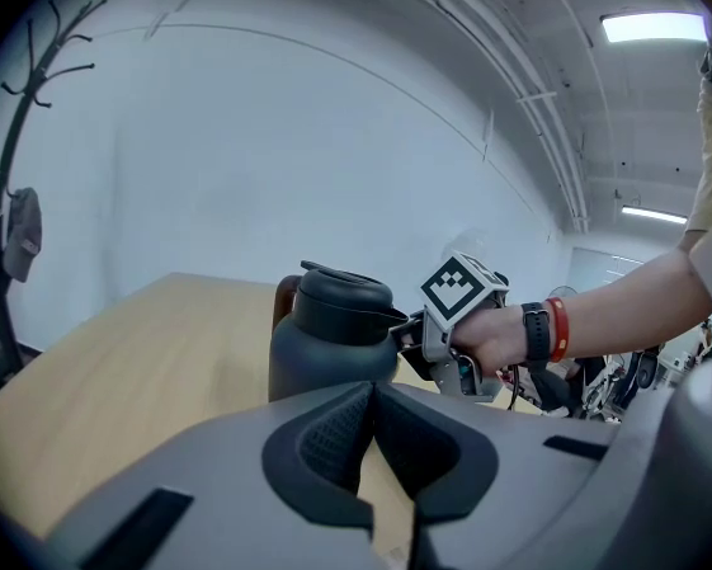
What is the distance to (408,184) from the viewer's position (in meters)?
1.240

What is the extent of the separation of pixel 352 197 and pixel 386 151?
0.418 metres

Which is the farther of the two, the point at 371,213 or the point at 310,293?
the point at 371,213

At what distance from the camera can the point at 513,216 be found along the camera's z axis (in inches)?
75.25

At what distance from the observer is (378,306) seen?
17.4cm

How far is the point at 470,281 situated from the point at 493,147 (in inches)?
95.93

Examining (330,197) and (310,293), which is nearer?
(310,293)

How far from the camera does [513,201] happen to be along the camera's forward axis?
185.7cm

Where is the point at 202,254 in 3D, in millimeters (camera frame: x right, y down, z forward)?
(-790, -157, 860)

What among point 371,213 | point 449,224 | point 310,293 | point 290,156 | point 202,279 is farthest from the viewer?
point 449,224

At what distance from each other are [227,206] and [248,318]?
0.654 metres

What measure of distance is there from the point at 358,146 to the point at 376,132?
18.0 centimetres

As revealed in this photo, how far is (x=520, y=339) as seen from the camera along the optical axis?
15.2 centimetres

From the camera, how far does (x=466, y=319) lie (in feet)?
0.587

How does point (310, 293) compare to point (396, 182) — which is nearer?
point (310, 293)

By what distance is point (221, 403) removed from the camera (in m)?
0.260

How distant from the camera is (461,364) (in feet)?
0.607

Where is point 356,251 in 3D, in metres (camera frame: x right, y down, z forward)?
(-0.001, -0.208, 1.202)

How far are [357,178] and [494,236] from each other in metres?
1.682

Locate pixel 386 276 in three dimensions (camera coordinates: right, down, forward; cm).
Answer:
(21.2, -6.3, 133.4)

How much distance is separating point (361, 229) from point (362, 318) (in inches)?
42.54

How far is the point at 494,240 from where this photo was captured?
180.8 cm

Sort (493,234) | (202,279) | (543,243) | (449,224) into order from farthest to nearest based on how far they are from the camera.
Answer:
(543,243) > (493,234) > (449,224) > (202,279)
